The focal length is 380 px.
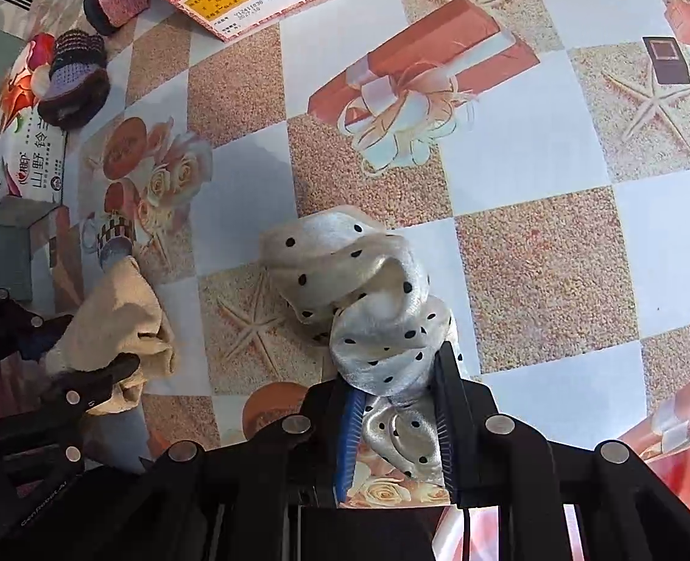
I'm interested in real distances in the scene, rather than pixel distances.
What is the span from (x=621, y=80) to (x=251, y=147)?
0.17m

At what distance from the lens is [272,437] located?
8.0 cm

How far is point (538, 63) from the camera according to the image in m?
0.12

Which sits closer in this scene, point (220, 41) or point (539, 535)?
point (539, 535)

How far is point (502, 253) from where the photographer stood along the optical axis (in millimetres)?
134

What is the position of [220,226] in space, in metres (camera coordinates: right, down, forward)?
(-0.064, -0.026, 0.183)

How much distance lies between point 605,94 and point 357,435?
0.16 meters

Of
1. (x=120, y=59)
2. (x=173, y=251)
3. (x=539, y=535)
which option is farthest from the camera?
(x=120, y=59)

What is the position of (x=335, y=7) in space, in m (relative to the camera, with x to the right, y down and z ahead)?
(-0.010, -0.138, 0.156)

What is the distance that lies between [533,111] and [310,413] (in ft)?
0.45

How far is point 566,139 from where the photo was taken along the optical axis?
0.400 ft

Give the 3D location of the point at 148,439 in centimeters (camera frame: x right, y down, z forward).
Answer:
(-13.4, 10.6, 21.1)

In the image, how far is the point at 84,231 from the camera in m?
0.24

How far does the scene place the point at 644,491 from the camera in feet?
0.16

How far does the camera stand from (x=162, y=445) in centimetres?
20.5

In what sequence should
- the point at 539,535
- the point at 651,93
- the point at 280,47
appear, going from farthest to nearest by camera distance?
the point at 280,47 > the point at 651,93 > the point at 539,535

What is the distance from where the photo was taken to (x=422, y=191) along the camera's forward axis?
0.14 m

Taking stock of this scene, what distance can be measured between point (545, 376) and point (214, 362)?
0.15 m

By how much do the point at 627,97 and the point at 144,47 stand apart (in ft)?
0.99

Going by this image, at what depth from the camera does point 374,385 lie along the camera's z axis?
103mm

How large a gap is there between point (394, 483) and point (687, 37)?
25.1 centimetres

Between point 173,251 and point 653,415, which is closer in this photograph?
point 653,415

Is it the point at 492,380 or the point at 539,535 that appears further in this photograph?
the point at 492,380
